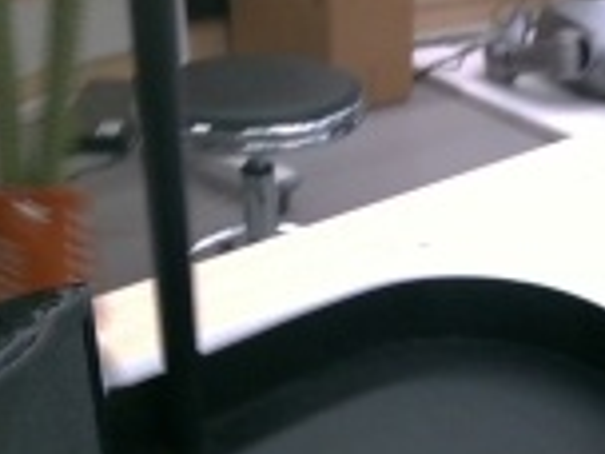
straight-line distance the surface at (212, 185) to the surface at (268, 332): 173.1 centimeters
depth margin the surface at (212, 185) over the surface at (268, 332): 171.6 centimeters
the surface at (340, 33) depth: 228.7 centimeters
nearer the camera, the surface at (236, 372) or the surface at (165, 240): the surface at (165, 240)
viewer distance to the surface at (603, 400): 31.1 centimeters
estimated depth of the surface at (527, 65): 254.7 centimeters
